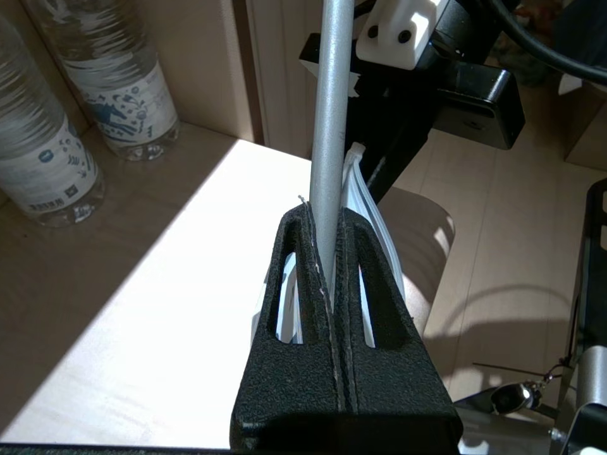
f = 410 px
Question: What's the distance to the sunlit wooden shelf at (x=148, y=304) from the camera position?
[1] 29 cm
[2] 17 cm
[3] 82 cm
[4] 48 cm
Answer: [1]

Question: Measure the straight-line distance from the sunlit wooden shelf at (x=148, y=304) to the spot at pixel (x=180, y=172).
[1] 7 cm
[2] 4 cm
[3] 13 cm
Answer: [3]

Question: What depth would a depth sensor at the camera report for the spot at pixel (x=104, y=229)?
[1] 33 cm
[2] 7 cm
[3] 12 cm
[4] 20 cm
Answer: [1]

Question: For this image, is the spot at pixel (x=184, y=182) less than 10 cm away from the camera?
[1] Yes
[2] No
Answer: [2]

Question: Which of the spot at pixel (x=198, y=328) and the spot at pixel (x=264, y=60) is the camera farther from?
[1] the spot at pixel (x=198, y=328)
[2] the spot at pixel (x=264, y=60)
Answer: [2]

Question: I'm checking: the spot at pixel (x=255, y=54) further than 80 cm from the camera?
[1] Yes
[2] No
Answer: [2]

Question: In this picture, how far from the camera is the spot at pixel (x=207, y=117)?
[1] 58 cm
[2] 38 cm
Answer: [2]

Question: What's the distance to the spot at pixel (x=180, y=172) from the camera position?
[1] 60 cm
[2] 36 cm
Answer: [2]

